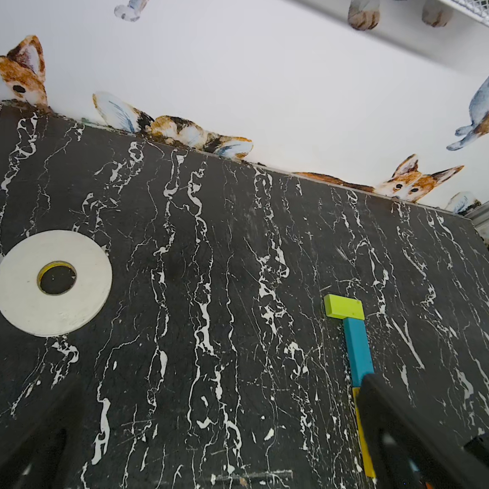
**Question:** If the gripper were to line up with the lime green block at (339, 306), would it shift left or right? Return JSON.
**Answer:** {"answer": "right"}

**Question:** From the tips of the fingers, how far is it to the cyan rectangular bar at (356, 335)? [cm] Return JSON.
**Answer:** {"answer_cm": 38.7}

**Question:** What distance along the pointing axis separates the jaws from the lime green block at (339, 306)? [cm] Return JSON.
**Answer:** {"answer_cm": 27.4}

